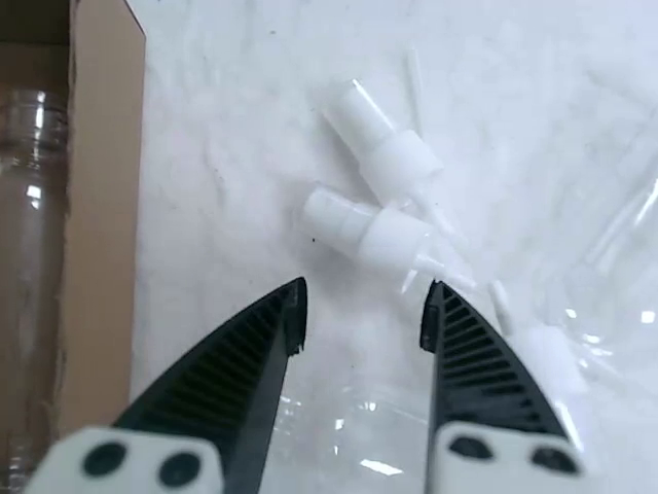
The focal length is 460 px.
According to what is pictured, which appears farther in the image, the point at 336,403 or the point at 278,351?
the point at 336,403

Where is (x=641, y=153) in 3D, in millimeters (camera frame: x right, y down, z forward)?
(118, -37, 182)

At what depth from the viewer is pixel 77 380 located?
0.116 metres

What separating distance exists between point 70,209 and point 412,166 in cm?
10.1

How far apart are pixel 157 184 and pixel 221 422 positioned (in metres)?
0.106

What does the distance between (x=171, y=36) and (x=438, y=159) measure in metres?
0.111

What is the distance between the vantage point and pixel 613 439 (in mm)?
164

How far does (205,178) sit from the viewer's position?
0.168 m

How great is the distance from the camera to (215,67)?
0.575 feet

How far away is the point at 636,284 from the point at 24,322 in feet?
0.708

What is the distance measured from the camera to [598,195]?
0.178 metres

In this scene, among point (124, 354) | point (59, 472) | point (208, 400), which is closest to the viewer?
point (59, 472)

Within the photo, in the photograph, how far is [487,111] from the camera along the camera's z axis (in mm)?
181

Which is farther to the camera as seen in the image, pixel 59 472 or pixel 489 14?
pixel 489 14

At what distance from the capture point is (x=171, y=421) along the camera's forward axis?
3.37 inches

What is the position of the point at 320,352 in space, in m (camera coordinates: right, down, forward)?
(-0.007, 0.037, 0.163)

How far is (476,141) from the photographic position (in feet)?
0.586

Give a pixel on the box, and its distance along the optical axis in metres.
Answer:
[102, 206], 0.129 metres
